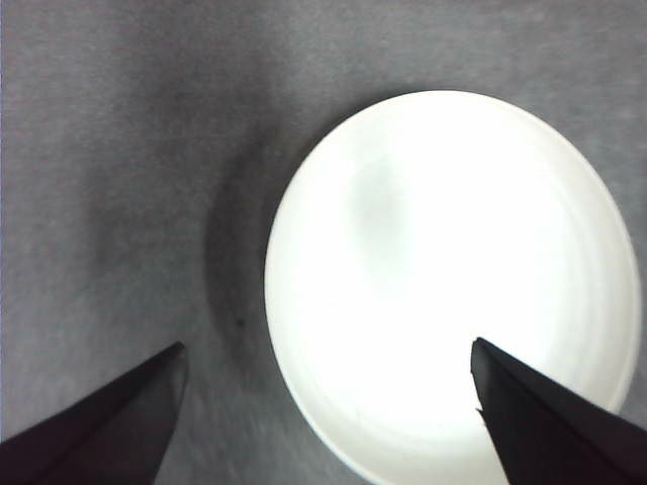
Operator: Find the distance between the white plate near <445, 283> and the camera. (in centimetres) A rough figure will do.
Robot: 26cm
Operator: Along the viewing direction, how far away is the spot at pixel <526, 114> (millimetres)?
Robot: 254mm
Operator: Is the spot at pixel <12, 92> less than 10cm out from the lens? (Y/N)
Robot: N
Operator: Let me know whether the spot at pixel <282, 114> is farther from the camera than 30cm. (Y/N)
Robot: N
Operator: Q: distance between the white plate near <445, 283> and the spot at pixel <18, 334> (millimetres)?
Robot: 211mm
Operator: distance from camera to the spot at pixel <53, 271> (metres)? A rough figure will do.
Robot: 0.22m
